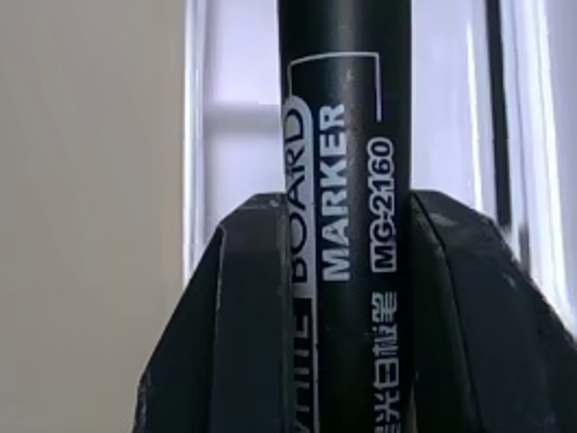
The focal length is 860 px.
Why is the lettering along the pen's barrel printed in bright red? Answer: It's white, not red.
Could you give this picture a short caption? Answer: Robot gripper holding a dark pen
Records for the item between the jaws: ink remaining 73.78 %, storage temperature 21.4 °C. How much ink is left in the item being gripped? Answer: 73.78 %
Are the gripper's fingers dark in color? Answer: Yes, both of the gripper's fingers are black or very dark.
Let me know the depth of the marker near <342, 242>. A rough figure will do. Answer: Its depth is about 0.12 meters.
